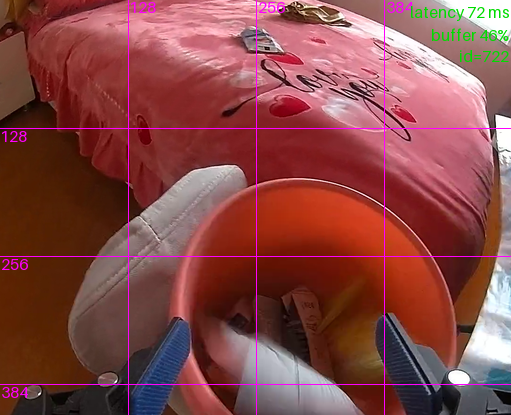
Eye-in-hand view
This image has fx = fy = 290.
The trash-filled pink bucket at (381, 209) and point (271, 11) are 105.3 centimetres apart.
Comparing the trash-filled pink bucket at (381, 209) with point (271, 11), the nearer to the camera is the trash-filled pink bucket at (381, 209).
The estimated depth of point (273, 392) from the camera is 14.5 centimetres.
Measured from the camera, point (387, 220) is 23.4 centimetres away.
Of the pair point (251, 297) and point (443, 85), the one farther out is point (443, 85).
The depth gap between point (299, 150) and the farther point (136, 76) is 14.3 centimetres.
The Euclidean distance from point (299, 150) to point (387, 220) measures 15.3 centimetres.
